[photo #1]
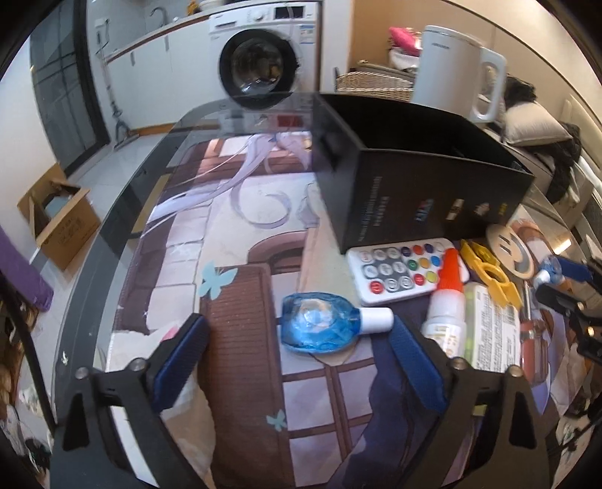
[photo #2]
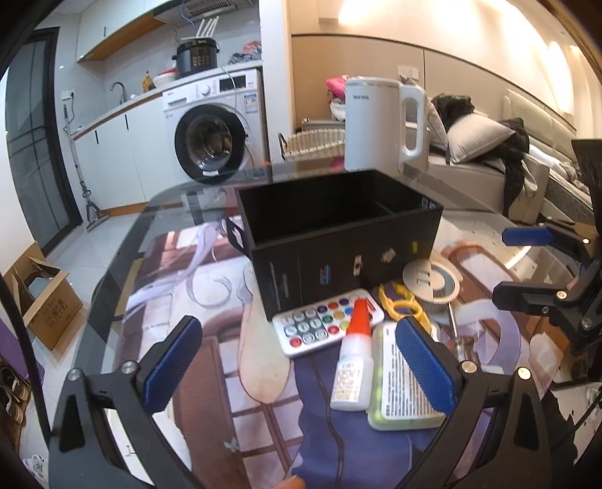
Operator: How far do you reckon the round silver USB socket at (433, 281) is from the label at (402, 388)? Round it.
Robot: That's roughly 0.11 meters.
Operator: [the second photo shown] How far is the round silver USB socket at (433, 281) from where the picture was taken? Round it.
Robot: It's 0.18 meters away.
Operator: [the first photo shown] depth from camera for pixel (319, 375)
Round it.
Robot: Its depth is about 0.10 meters.
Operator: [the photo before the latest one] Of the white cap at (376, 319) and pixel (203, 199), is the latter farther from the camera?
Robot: yes
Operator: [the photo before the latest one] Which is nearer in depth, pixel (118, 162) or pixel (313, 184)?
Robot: Closer: pixel (313, 184)
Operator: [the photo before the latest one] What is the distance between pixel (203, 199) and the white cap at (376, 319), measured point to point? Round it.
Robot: Approximately 0.17 meters.
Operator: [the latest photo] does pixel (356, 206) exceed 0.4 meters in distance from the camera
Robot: no
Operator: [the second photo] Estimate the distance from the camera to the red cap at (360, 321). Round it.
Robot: Maybe 0.16 meters.
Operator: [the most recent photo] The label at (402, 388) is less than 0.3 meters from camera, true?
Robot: yes
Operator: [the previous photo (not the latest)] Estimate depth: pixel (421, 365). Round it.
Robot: 0.07 meters from the camera.
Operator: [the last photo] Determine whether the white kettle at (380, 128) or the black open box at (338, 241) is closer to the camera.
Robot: Closer: the black open box
